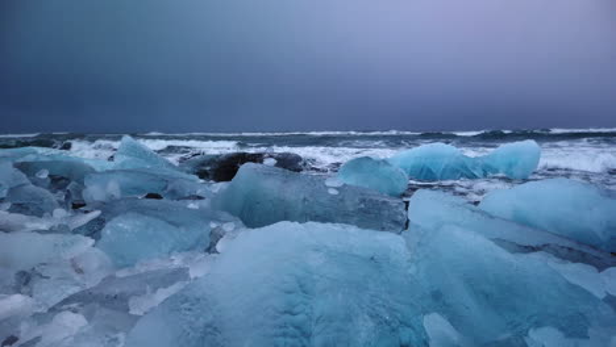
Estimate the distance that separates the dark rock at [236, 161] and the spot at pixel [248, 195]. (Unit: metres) 2.24
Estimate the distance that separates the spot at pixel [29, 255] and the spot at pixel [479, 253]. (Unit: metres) 1.61
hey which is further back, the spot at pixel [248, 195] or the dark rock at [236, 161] dark rock at [236, 161]
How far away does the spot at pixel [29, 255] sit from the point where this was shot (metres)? 1.52
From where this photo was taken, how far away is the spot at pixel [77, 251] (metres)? 1.57
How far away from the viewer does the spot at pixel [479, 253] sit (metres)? 1.40
